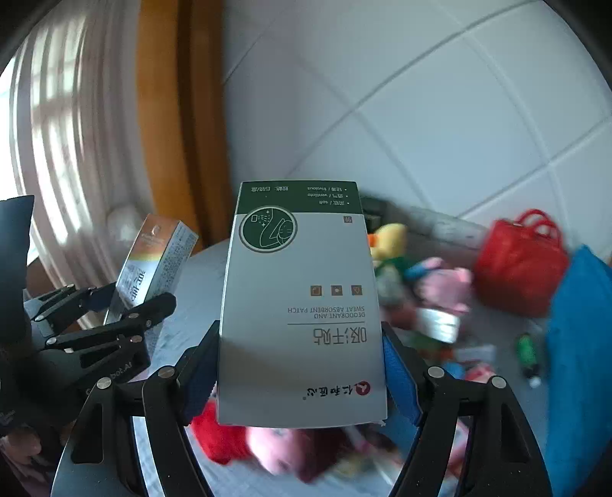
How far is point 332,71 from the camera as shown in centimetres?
49.2

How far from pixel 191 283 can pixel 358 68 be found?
2.458ft

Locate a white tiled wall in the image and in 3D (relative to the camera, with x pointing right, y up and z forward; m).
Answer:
(420,115), at (0.303, 0.372, 0.467)

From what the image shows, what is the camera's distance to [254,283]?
0.110 metres

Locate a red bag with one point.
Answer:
(520,260)

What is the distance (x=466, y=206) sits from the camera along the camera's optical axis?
1.746 ft

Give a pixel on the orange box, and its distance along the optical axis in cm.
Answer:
(153, 264), 14.6 cm

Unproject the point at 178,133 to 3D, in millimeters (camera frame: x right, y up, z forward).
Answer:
(-411, 420, 623)

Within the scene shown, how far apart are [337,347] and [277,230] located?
0.066 m

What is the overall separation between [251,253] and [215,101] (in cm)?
73.7

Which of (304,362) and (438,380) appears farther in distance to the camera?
(304,362)

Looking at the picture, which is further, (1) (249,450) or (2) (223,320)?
(1) (249,450)

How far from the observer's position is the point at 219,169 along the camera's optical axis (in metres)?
0.730

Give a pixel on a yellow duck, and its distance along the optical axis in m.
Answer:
(390, 239), 0.505 m

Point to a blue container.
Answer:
(581, 344)

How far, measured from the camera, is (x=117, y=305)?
0.142 metres

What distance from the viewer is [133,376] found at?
8.9 centimetres

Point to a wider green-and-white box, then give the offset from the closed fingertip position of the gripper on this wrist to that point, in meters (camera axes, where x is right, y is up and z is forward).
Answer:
(300, 306), offset (-0.002, 0.016, -0.024)

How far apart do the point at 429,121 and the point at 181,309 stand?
0.792m

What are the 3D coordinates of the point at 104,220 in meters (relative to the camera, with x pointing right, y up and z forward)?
(-1.150, 0.228, 0.995)

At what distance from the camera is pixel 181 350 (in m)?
0.430

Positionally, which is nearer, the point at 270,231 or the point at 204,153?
the point at 270,231

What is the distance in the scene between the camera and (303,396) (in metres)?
0.088
